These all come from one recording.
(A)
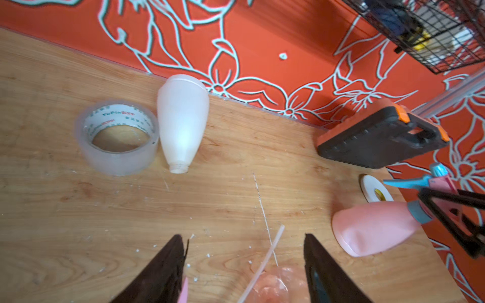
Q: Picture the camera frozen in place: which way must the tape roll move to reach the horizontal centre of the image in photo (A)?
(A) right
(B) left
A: (A)
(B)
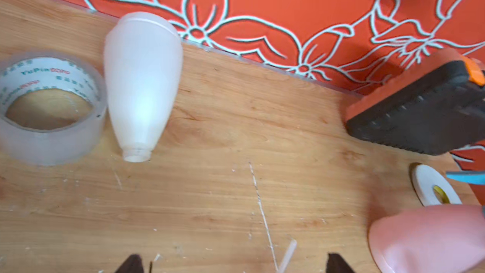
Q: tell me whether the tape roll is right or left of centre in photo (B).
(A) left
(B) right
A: (A)
